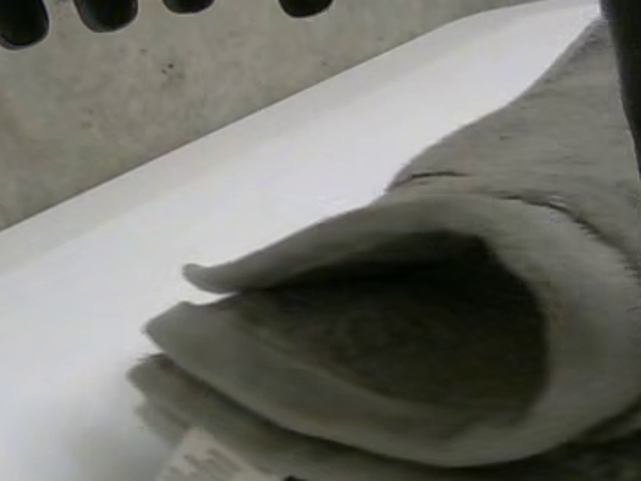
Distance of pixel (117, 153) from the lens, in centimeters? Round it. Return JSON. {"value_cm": 69}
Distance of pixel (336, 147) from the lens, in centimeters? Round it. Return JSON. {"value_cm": 59}
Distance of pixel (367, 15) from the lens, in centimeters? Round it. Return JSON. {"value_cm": 86}
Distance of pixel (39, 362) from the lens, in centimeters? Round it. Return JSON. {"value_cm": 36}
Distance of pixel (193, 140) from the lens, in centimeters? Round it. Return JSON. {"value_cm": 74}
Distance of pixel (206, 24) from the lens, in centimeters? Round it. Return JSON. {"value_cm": 73}
